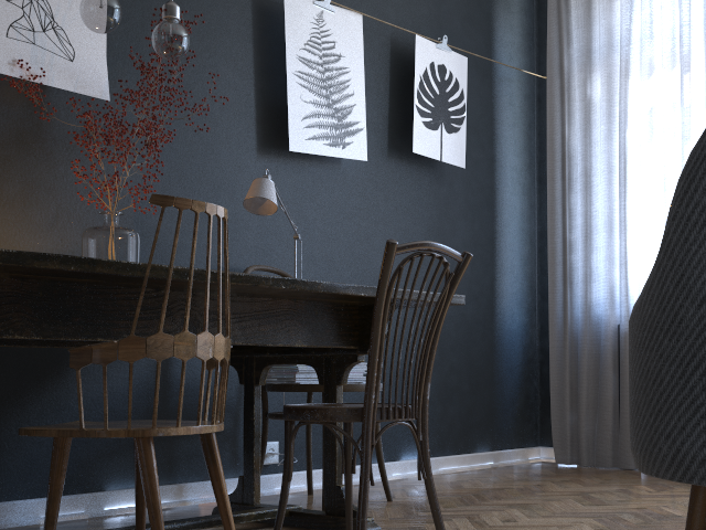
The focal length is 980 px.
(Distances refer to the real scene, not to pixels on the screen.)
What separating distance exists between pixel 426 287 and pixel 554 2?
5.89 feet

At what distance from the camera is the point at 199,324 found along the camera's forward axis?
8.41 ft

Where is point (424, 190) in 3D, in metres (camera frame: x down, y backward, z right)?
(-0.36, -4.83, 0.35)

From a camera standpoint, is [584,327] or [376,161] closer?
[376,161]

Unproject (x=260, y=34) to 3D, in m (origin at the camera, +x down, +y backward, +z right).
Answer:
(-0.94, -4.15, -0.37)

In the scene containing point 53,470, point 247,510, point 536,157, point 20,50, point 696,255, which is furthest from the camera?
point 536,157

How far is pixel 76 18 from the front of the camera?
3433 mm

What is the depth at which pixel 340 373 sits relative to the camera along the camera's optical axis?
3.02 m

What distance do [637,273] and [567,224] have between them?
0.49m

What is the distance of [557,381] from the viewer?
16.8 ft

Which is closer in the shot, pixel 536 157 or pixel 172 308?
pixel 172 308

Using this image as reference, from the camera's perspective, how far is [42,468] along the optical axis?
3300 mm

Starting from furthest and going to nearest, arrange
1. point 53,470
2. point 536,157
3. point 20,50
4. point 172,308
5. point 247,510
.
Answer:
point 536,157 → point 20,50 → point 247,510 → point 172,308 → point 53,470

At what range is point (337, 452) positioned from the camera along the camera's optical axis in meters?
3.01

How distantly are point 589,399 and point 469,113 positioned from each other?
5.33 ft

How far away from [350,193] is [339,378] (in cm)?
158

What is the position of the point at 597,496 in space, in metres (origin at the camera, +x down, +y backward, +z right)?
(0.91, -3.76, 0.97)

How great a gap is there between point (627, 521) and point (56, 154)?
89.5 inches

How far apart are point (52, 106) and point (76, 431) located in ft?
5.78

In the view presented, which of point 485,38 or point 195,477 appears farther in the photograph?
point 485,38

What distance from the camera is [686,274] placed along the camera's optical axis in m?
1.09

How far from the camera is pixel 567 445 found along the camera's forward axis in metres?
5.05

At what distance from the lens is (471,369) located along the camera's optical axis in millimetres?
5000
